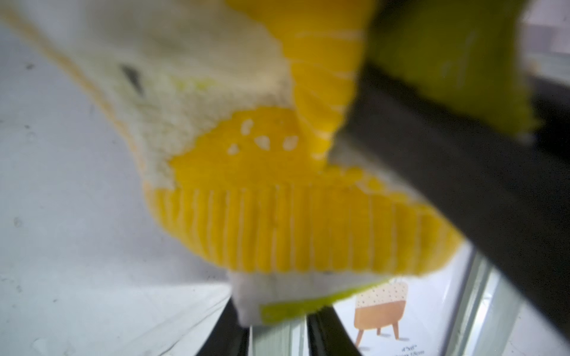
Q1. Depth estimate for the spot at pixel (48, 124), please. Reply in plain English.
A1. The spot at pixel (48, 124) sits about 7.0 centimetres away.

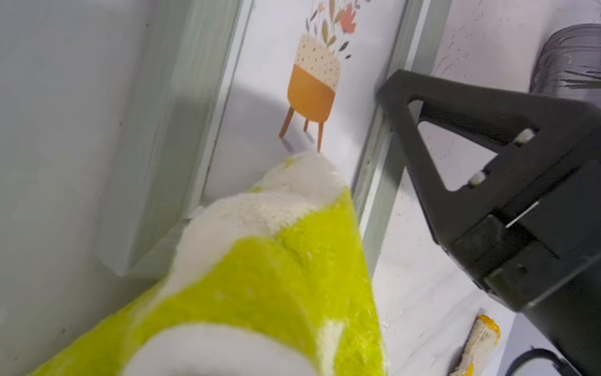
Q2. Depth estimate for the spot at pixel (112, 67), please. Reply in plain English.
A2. The spot at pixel (112, 67) sits about 10.5 centimetres away.

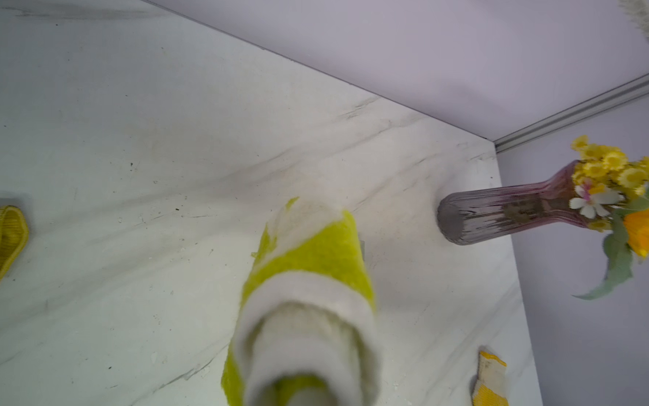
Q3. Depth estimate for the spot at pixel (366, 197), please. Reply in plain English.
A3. The spot at pixel (366, 197) sits about 43.5 centimetres away.

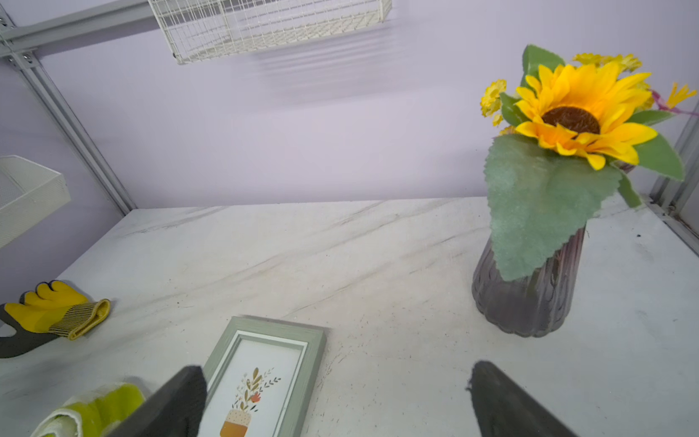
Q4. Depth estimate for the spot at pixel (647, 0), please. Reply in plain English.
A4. The spot at pixel (647, 0) sits about 39.5 centimetres away.

